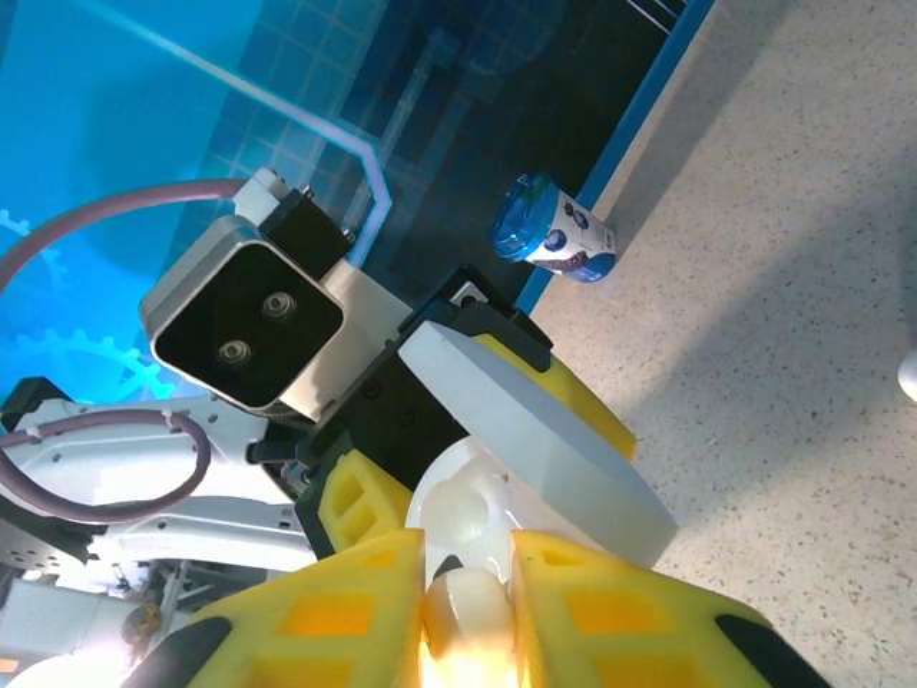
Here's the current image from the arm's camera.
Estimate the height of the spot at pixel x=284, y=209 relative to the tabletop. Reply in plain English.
It's 31.0 centimetres up.
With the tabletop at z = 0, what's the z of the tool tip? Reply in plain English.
The tips are 26.3 centimetres up.
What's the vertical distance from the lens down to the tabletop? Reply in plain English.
It's 31.1 centimetres up.
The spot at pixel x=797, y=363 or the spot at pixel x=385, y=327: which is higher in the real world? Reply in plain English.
It's the spot at pixel x=385, y=327.
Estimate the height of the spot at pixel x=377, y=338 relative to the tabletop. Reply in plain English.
It's 26.6 centimetres up.
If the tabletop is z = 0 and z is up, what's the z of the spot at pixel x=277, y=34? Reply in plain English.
Its height is 38.4 centimetres.
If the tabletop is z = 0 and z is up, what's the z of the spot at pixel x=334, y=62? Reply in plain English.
Its height is 32.2 centimetres.
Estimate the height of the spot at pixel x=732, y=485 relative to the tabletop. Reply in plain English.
It's 0.0 centimetres up.
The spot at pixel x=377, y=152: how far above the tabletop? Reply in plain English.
Its height is 24.0 centimetres.
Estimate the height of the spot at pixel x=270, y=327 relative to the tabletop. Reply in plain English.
Its height is 30.1 centimetres.
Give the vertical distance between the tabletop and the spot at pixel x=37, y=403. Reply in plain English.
Its height is 40.2 centimetres.
